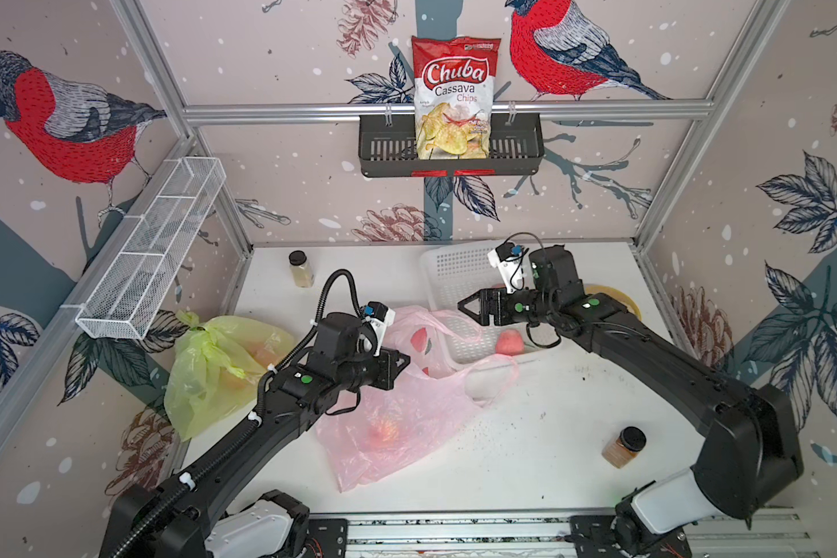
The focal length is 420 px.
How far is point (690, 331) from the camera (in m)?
1.067
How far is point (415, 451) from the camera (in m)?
0.814
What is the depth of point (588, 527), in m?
0.753
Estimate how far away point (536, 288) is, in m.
0.680
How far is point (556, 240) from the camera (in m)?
1.252
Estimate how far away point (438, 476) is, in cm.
82.9
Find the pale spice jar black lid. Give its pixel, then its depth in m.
(297, 258), 1.068 m
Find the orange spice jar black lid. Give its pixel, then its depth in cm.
(633, 439), 75.7 cm
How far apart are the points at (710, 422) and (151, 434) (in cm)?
97.1
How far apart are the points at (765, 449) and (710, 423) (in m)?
0.096
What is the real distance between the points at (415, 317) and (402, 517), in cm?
37.7
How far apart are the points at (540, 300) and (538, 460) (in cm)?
37.0
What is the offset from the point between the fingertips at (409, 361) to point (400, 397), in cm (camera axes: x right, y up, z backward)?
-1.9, -7.6, -2.0
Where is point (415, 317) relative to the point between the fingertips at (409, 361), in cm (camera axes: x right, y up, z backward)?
1.1, 7.8, -6.5
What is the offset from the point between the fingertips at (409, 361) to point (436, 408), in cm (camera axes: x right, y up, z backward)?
5.3, -9.7, -1.8
